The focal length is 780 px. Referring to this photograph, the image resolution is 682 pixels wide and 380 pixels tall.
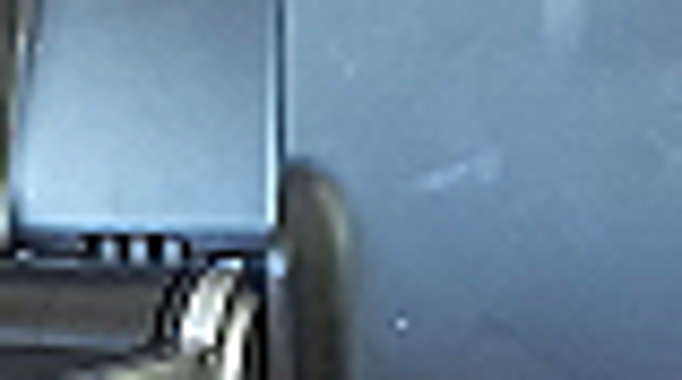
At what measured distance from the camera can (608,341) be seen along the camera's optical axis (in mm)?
384

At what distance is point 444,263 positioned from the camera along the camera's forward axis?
0.39 meters

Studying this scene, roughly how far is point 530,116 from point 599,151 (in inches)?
1.34

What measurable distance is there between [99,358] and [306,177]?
0.15 m

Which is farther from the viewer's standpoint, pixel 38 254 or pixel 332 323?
pixel 38 254

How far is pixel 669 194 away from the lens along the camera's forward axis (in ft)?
1.26

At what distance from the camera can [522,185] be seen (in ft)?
1.29

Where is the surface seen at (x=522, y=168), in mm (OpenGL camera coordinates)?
(84, 10, -393)

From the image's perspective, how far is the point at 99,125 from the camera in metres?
0.46

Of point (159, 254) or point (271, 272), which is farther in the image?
point (159, 254)

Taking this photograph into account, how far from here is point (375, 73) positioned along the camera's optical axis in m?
0.41

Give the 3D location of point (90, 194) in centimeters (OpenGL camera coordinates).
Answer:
(-15.2, -0.3, -45.8)

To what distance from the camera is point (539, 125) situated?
1.290 feet

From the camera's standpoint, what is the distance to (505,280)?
0.39m

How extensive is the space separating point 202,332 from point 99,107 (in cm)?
19.7

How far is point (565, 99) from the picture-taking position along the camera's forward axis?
0.39 meters

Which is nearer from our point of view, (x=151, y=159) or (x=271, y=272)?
(x=271, y=272)

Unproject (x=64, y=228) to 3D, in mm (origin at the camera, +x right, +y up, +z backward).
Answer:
(-169, -24, -459)

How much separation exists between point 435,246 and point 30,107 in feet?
0.87

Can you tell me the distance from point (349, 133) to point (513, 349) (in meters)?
0.13

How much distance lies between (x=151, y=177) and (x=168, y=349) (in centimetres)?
16.2
